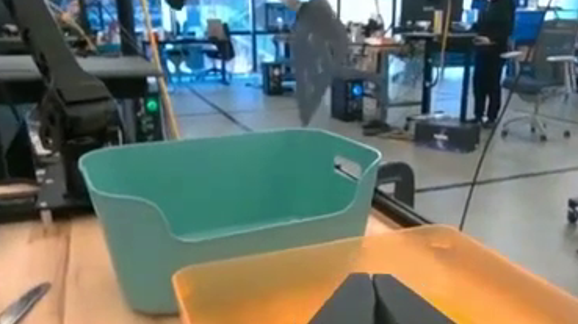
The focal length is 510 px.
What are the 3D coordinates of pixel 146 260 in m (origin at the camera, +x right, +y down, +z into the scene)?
(-0.115, 0.081, 0.418)

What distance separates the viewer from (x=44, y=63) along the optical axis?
68.7cm

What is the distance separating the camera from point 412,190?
2.456ft

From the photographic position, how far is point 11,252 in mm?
581

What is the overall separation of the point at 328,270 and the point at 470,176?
3.343m

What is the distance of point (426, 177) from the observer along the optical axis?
3.502 m

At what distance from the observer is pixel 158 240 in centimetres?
41.2

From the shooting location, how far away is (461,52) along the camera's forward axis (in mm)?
4363

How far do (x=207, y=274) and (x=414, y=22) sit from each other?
433.7cm

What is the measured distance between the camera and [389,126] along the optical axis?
480.4 cm

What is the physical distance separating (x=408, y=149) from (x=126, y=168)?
3.903m

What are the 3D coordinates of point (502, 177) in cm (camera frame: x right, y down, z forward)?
(152.7, 11.2, 351.6)

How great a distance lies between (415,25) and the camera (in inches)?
171.99

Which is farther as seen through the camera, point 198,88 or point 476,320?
point 198,88

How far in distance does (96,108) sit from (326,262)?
414 mm

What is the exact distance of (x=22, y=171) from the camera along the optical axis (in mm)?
1131

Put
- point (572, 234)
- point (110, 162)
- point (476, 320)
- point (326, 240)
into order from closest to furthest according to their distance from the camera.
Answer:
1. point (476, 320)
2. point (326, 240)
3. point (110, 162)
4. point (572, 234)

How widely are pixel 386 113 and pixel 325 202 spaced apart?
4.430 m

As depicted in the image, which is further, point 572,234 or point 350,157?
point 572,234

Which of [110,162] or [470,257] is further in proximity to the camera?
[110,162]

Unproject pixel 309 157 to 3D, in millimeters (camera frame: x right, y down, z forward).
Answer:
(26, -4, 608)

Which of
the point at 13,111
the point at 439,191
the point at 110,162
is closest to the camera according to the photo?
the point at 110,162

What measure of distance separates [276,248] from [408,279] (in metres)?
0.126
